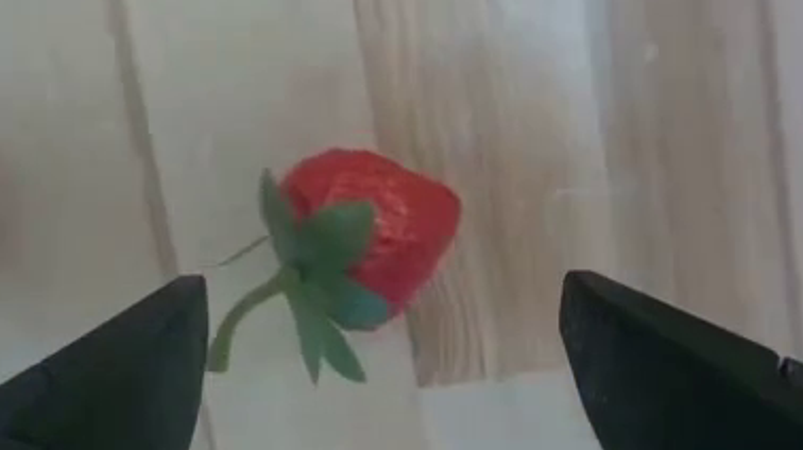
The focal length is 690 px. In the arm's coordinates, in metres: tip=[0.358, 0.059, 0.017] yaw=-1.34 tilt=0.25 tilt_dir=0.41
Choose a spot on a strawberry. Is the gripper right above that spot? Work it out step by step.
Strawberry: at (357, 238)
Spot straight below the gripper: (387, 289)
Offset right in the image ≈ -0.005 m
Offset up in the image ≈ 0.008 m
Image right, in the arm's axes = (cos(yaw), sin(yaw)) = (cos(-1.34), sin(-1.34)) = (0.229, -0.973)
Image up, in the arm's axes = (-sin(yaw), cos(yaw)) = (0.973, 0.229)
Move = offset right · image right + offset up · image up = -0.005 · (0.229, -0.973) + 0.008 · (0.973, 0.229) = (0.007, 0.007) m
New position = tip + move = (0.358, 0.059) + (0.007, 0.007) = (0.365, 0.066) m
Length of the move = √(0.007² + 0.007²) = 0.010 m
Lined up (within 0.02 m)? 0.010 < 0.02, so yes
